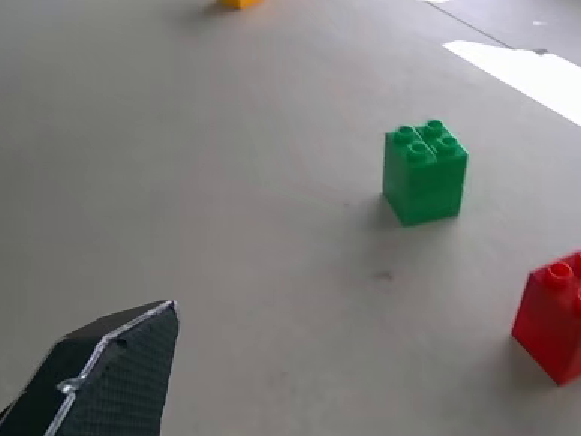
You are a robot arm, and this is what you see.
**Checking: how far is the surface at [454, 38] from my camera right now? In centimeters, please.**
45 centimeters.

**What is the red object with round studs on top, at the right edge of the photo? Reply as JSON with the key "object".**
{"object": "toy building brick"}

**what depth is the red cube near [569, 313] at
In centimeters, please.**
20 centimeters.

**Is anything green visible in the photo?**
Yes, something green is visible.

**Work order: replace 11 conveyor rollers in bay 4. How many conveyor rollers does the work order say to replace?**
The work order says to replace 11 conveyor rollers.

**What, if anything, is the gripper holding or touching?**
Nothing that can be seen

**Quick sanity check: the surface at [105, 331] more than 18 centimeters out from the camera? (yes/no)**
No.

